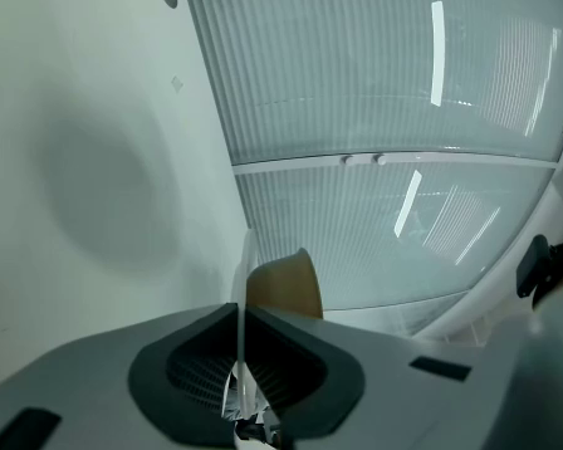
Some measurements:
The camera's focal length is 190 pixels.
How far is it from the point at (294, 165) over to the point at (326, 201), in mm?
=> Approximately 193 mm
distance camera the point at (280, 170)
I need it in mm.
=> Approximately 582 mm
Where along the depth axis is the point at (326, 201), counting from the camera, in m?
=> Approximately 0.690 m
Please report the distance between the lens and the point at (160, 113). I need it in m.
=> Approximately 0.189 m
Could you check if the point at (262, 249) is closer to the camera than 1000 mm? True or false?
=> True
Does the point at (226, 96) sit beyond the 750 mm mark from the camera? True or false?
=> False
